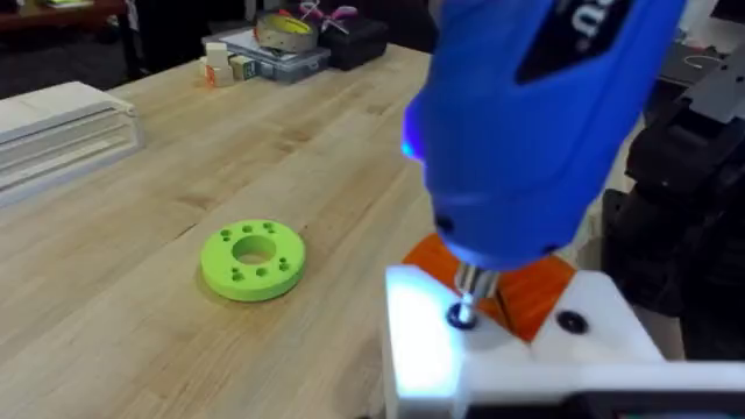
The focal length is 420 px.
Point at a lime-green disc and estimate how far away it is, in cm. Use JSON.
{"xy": [254, 250], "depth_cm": 39.0}
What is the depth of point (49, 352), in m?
0.30
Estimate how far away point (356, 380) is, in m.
0.31
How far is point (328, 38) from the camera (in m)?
0.78
